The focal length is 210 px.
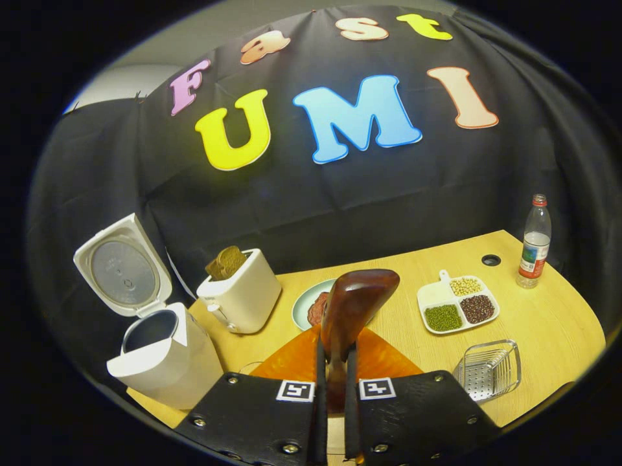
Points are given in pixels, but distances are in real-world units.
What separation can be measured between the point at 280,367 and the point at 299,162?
639mm

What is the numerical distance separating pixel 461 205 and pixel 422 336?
19.11 inches

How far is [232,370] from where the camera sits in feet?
1.112

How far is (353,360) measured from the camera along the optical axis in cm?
8.5

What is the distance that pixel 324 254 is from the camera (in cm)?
72.3

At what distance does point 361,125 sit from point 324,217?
0.357m

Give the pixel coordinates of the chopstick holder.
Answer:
[490,369]

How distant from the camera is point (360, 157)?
22.75 inches

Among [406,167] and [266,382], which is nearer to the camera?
[266,382]

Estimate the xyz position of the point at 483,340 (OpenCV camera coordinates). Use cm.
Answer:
(28.0, 20.6, 20.9)

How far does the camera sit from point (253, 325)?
1.468 feet

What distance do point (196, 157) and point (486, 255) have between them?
104.5 centimetres

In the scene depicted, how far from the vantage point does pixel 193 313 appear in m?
0.625

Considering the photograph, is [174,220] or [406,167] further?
[174,220]

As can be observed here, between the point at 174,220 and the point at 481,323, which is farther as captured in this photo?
the point at 174,220

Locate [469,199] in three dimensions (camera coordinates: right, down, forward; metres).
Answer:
(0.499, -0.128, 0.513)

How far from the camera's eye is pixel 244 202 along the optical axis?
717mm

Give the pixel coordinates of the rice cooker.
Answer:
(160, 356)

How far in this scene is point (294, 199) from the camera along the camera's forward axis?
0.676 m
